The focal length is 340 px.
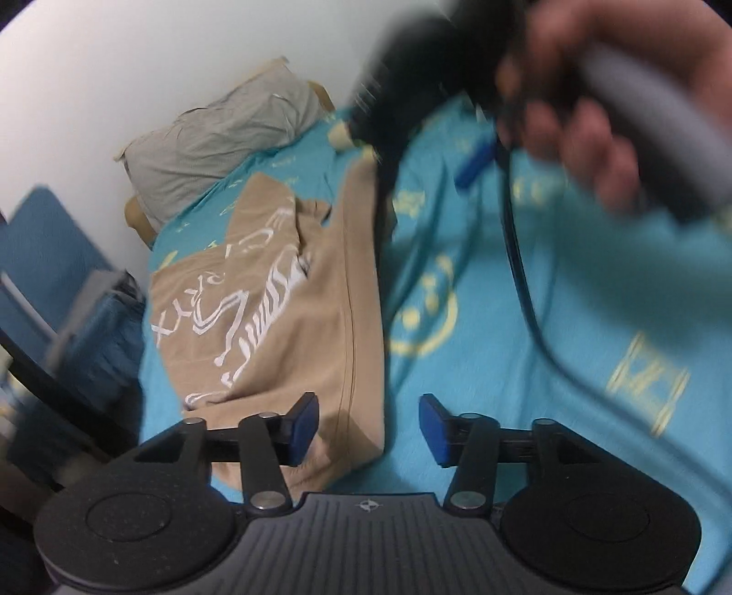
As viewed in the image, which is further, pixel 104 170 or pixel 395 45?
pixel 104 170

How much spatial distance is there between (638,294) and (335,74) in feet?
4.649

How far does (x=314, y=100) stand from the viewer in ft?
3.277

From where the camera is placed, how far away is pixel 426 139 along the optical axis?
21.94 inches

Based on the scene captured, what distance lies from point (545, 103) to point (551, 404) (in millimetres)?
159

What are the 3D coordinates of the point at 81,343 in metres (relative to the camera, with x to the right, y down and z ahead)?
(-0.818, 0.069, 0.713)

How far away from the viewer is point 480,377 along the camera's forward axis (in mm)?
202

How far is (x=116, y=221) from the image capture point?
0.972m

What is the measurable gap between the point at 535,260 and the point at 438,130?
1.433ft

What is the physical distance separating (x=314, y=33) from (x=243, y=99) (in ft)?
1.600

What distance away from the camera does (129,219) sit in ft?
2.977

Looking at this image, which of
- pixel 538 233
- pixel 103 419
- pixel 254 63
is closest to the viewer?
pixel 538 233

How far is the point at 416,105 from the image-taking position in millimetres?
155

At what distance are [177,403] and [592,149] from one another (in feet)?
1.338

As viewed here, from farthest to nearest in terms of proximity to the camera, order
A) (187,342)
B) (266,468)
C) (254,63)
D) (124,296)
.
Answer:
(254,63), (124,296), (187,342), (266,468)

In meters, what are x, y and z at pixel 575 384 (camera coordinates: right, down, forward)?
(0.123, 0.039, 0.176)

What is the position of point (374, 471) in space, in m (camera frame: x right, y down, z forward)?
(0.003, 0.090, 0.189)

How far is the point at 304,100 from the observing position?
972 mm

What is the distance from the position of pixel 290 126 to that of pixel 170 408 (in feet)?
3.132

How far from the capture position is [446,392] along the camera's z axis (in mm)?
205

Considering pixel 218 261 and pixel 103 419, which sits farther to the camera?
pixel 103 419

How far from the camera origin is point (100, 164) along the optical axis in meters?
0.843

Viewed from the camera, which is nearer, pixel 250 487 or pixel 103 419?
pixel 250 487
